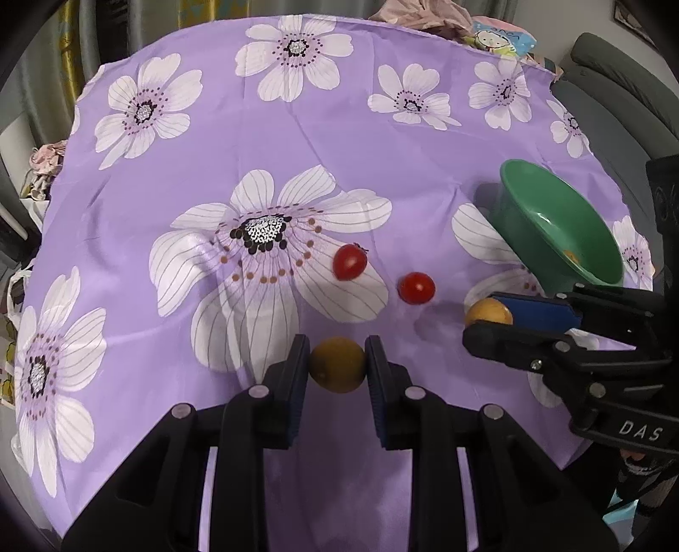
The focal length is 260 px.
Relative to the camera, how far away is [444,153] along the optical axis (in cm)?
36.6

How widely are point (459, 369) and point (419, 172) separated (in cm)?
24.9

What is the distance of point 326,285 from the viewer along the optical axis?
0.217 meters

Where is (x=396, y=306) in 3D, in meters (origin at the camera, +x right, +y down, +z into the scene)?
(0.046, 0.024, 0.212)

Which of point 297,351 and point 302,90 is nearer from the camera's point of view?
point 297,351

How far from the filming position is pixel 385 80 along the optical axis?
46.2 centimetres

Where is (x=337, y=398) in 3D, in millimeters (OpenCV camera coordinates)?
(-2, 83, 164)

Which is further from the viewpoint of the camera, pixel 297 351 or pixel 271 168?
pixel 271 168

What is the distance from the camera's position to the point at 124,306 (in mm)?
178

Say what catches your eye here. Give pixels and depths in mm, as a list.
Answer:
- dull yellow fruit (338,370): 101 mm
- purple flowered cloth (263,140): 340 mm

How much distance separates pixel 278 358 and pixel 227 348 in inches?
1.46

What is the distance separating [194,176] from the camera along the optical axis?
0.286 meters

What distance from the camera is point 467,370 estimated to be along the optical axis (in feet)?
0.594

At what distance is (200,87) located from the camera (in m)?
0.345

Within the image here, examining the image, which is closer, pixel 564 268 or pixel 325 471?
pixel 325 471

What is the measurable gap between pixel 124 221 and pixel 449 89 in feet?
2.433

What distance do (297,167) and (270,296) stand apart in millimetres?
181

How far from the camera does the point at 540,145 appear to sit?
0.521m
